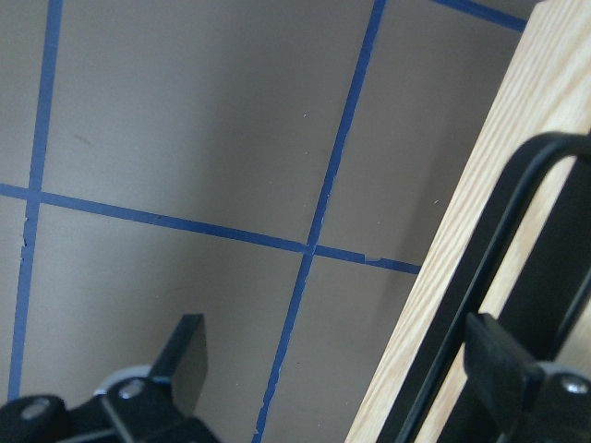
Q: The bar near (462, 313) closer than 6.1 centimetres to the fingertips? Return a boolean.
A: True
